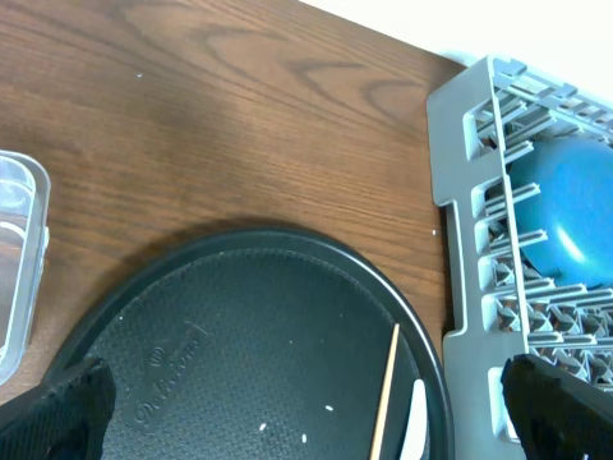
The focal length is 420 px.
Operator: Depth to the surface at (217, 387), please. Answer in a sentence.
Robot: From the look of it, the surface at (217, 387) is 34.1 centimeters from the camera.
Operator: The surface at (247, 100) closer than the surface at (10, 300)?
Robot: no
Operator: Looking from the camera, how much further away is the surface at (597, 176) than the surface at (454, 437)? Answer in a sentence.
Robot: The additional distance from the camera to the surface at (597, 176), beyond the surface at (454, 437), is 7.0 centimeters.
Operator: distance the surface at (422, 44) and the surface at (217, 387)
Answer in a sentence.
Robot: From the surface at (422, 44) to the surface at (217, 387) it is 50.9 centimeters.
Operator: How far off is the surface at (388, 113) from whoever took this picture? Answer in a sentence.
Robot: Relative to the camera, the surface at (388, 113) sits at a depth of 51.6 centimeters.
Operator: Compute the depth of the surface at (422, 44) in camera coordinates. Answer in a sentence.
Robot: The image puts the surface at (422, 44) at a depth of 57.3 centimeters.
